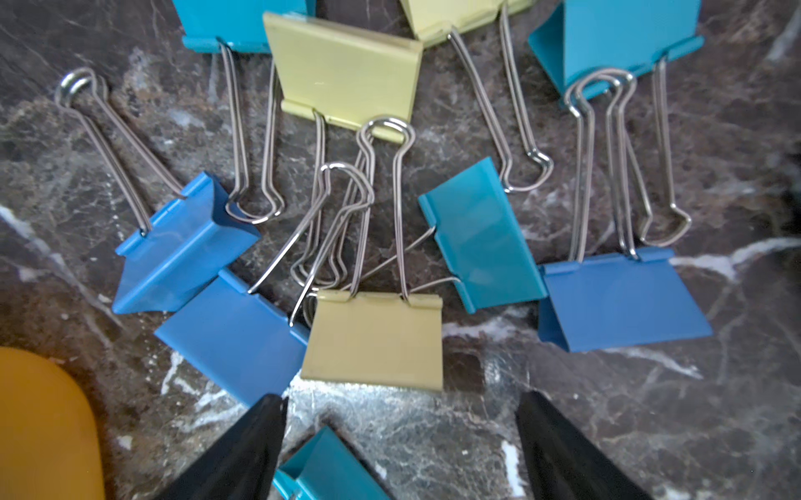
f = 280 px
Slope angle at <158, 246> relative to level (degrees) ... 40
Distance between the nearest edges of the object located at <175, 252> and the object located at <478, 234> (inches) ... 3
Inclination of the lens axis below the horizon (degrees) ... 86
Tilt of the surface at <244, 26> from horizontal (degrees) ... 38
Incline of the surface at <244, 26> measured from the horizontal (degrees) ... 38
